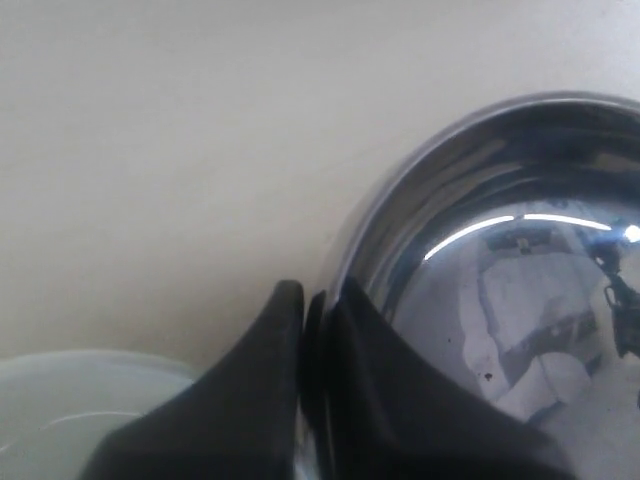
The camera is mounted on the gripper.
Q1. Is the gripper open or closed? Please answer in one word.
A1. Closed

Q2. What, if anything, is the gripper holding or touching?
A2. The rim of a metal bowl

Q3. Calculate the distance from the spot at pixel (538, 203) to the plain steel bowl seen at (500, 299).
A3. Close to 1.4 inches.

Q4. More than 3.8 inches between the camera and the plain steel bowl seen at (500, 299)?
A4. Yep

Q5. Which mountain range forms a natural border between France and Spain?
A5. The Pyrenees

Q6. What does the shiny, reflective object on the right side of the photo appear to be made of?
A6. It appears to be made of polished metal, such as stainless steel.

